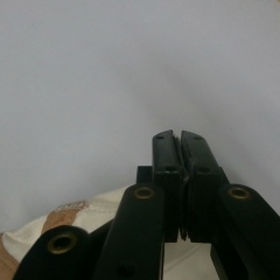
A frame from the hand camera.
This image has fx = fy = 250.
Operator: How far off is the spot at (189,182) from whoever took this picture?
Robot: Looks like 8.1 centimetres.
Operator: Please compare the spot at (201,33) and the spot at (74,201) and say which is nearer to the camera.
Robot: The spot at (74,201) is closest.
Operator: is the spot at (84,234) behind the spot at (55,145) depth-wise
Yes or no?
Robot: No.
